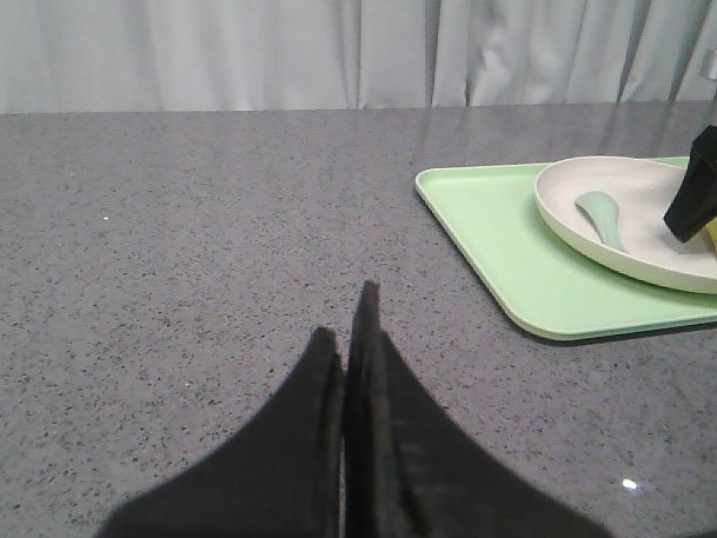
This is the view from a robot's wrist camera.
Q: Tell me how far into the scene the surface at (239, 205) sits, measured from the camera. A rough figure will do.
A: 21 inches
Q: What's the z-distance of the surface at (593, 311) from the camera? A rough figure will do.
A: 17 inches
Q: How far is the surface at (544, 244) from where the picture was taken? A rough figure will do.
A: 20 inches
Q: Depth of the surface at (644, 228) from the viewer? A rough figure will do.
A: 21 inches
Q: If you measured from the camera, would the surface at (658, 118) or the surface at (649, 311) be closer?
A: the surface at (649, 311)
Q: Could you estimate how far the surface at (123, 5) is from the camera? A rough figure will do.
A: 26 inches
